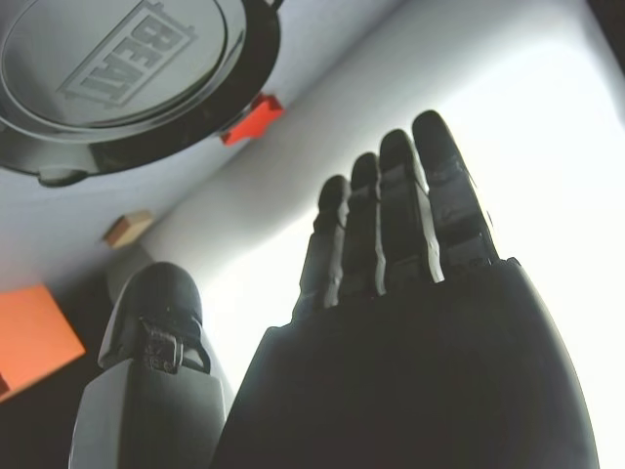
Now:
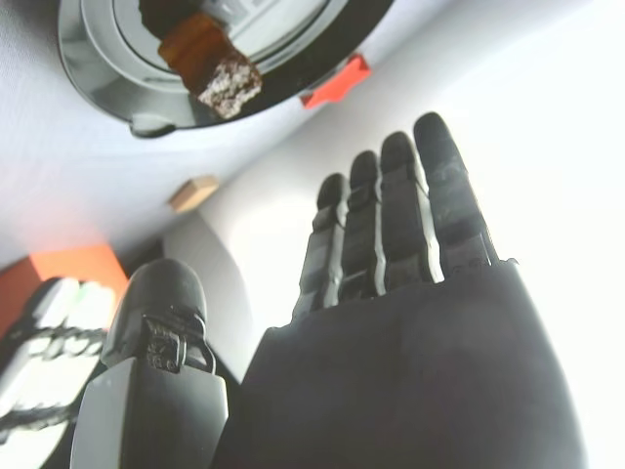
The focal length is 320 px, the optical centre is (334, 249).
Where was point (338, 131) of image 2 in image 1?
[267, 162]
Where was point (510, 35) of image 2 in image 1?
[404, 75]
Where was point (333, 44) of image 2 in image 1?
[235, 92]
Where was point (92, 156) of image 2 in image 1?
[9, 204]
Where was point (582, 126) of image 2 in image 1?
[474, 150]
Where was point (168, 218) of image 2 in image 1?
[106, 254]
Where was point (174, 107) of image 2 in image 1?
[81, 156]
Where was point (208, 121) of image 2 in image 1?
[122, 165]
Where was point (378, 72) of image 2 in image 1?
[294, 111]
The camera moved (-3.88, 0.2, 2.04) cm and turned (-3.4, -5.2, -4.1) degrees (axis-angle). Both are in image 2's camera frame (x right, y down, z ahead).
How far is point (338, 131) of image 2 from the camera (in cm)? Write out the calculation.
Match in image 1: (267, 162)
Lens distortion: small
Corrected for the turn = (267, 162) rotated by (3.4, 5.2, 4.1) degrees = (303, 139)
Disparity in x = 303 - 338 = -35 px
Pixels from centre = 303 - 334 = -31 px
Depth = (focal length * move right - pixels from centre * move ahead) / disparity = (320 * (-3.88) - (-31) * 2.04) / (-35) = (-1241.6 - (-63.24)) / (-35) = -1178.36 / (-35) = 33.7 cm
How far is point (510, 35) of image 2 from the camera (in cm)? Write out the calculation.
Match in image 1: (404, 75)
Lens distortion: small
Corrected for the turn = (404, 75) rotated by (3.4, 5.2, 4.1) degrees = (452, 51)
Disparity in x = 452 - 510 = -58 px
Pixels from centre = 452 - 334 = 118 px
Depth = (focal length * move right - pixels from centre * move ahead) / disparity = (320 * (-3.88) - 118 * 2.04) / (-58) = (-1241.6 - 240.72) / (-58) = -1482.32 / (-58) = 25.6 cm
